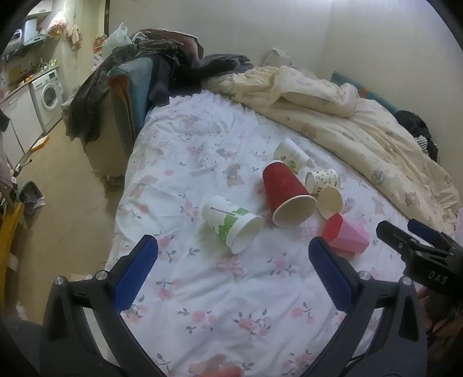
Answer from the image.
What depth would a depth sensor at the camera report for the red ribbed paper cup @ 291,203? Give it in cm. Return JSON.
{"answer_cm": 29.2}
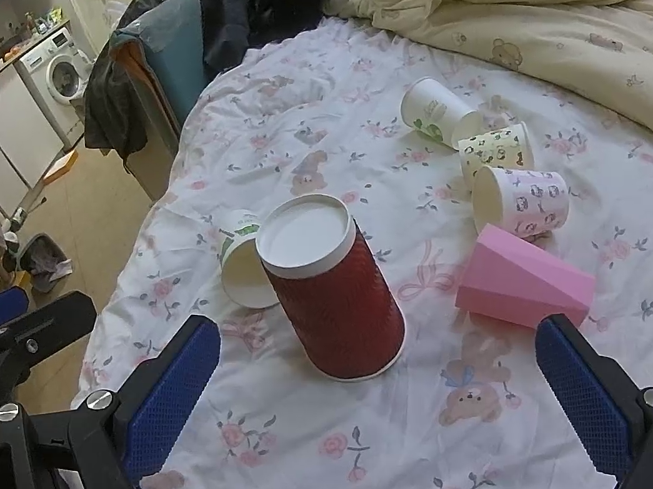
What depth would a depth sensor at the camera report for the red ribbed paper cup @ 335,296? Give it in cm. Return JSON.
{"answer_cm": 21.6}
